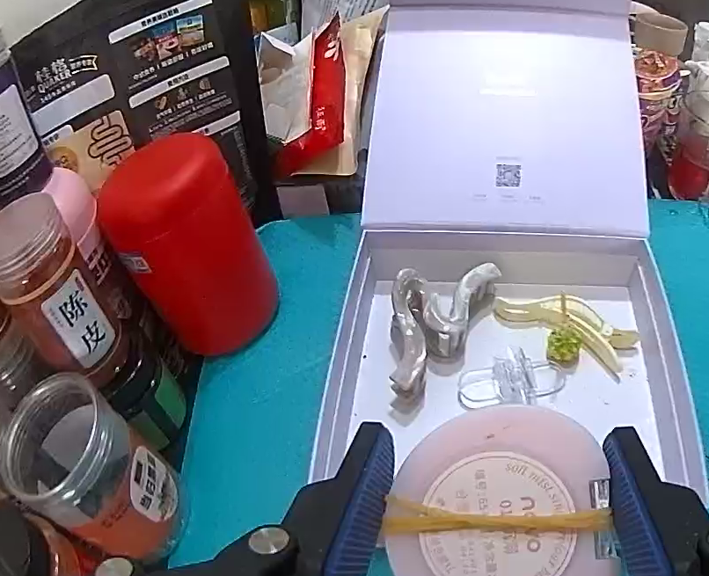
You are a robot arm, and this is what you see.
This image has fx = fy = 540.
(1) Under 10 cm from the camera, the red canister at (x=187, y=243)? (yes/no)
Solution: No.
(2) How far does the yellow clip at (x=583, y=331) lie from the point of view of this shot in cm? Just the number.
Solution: 37.3
(3) Could you check if the open white box at (x=680, y=370) is closer to the camera than 48 cm? (yes/no)
Solution: Yes.
(4) Which object, the surface at (x=127, y=132) or the round pink tin at (x=504, y=572), has more distance to the camera?
Solution: surface at (x=127, y=132)
